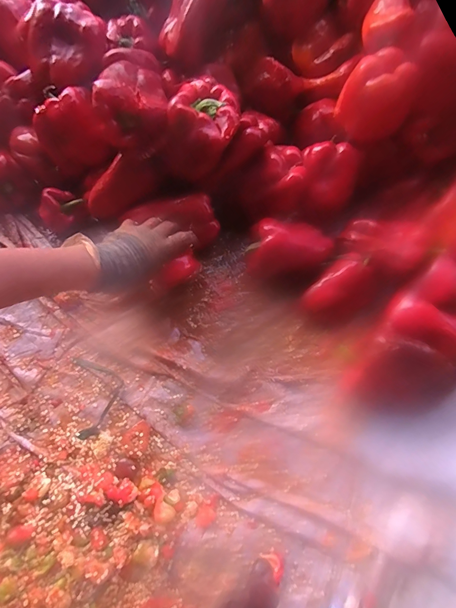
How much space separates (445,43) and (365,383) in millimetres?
495

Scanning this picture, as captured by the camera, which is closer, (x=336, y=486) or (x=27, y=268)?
(x=27, y=268)

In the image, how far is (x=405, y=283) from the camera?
0.493 meters

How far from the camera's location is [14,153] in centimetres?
54.4

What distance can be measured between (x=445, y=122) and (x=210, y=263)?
1.392ft

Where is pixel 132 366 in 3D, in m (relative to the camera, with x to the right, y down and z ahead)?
(-0.139, 0.091, 0.491)

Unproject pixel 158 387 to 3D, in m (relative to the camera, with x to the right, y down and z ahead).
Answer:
(-0.100, 0.119, 0.482)

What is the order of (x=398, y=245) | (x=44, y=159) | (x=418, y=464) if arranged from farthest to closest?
(x=44, y=159) > (x=398, y=245) > (x=418, y=464)

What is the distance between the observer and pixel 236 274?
0.544 meters

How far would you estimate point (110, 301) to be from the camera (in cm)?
52.8

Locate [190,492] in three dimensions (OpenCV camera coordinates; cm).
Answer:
(-4.9, 24.5, 44.1)

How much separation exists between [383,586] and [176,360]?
0.368m

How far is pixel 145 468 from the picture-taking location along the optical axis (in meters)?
0.449

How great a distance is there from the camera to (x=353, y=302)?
0.508 meters

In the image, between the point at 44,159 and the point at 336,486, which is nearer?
the point at 336,486

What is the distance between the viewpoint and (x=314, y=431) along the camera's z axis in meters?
0.462

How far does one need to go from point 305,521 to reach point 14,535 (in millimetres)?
360

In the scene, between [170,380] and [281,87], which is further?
[281,87]

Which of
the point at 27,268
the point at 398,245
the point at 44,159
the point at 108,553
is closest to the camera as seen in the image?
the point at 27,268

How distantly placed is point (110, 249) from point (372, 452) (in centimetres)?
43.0

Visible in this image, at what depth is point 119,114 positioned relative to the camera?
444mm

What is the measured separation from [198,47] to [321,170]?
283 millimetres

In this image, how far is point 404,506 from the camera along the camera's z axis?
0.429m
